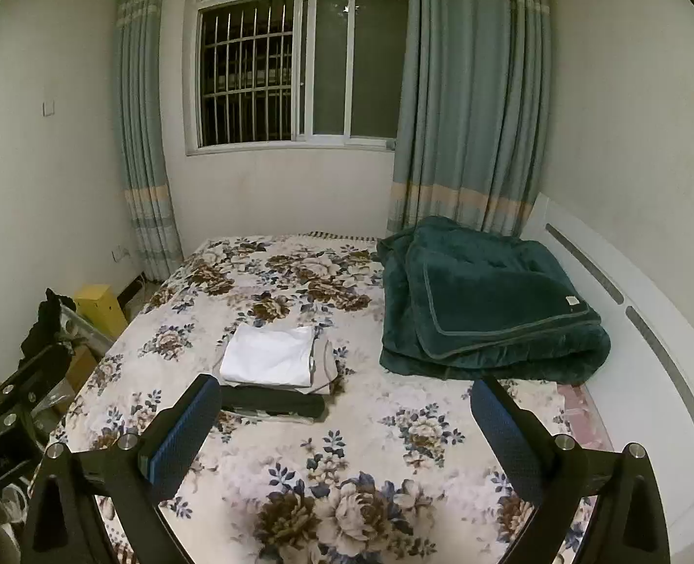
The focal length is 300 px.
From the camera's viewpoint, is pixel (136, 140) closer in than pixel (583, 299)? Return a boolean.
false
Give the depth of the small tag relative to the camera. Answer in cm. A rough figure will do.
87 centimetres
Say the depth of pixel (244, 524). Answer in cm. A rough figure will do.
54 centimetres
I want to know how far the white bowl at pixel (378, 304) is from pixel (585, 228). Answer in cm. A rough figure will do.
There isn't a white bowl in this view.
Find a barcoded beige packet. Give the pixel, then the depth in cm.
I can't spot any barcoded beige packet.
